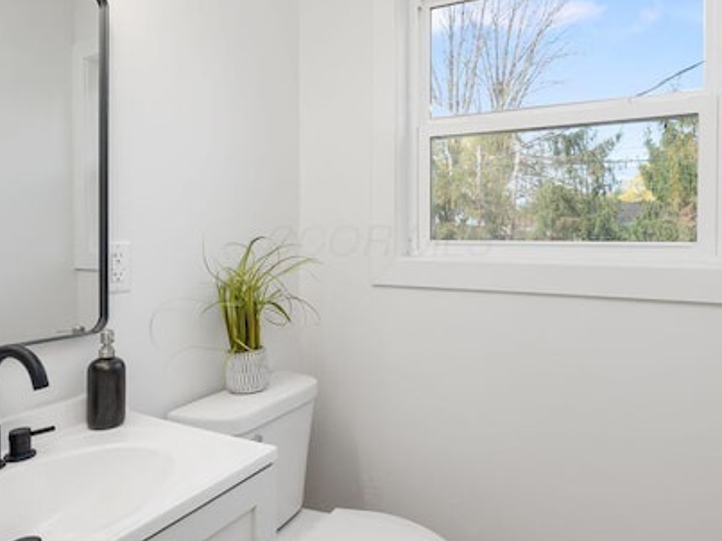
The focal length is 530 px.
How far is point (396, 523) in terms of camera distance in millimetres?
1497

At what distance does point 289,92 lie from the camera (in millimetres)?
1807

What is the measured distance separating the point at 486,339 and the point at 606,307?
1.14 ft

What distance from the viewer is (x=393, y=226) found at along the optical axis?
5.61ft

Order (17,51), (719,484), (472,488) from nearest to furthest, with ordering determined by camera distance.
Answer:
(17,51) → (719,484) → (472,488)

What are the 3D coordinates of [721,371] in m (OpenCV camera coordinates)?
(0.89, 0.25, 1.31)

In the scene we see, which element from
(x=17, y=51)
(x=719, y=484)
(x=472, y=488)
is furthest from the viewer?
(x=472, y=488)

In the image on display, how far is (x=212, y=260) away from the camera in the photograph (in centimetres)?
156

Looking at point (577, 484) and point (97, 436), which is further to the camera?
point (577, 484)

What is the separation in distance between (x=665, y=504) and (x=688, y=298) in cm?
54

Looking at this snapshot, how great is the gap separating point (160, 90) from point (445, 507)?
4.82ft

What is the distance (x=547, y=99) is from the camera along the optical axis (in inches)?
62.4

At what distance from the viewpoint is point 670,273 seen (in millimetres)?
1344

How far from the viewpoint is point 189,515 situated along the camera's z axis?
3.04 ft

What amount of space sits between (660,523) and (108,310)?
1.49m

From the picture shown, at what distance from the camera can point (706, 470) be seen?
1344mm

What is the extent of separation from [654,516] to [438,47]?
1.52 meters

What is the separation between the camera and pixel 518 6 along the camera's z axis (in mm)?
1613

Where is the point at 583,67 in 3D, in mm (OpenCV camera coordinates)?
(664, -608, 1539)

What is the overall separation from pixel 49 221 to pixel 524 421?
133 cm

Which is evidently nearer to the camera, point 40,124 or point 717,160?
point 40,124

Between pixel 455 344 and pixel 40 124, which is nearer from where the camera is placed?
pixel 40 124

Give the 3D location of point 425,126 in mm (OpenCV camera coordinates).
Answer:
(217, -484, 1750)
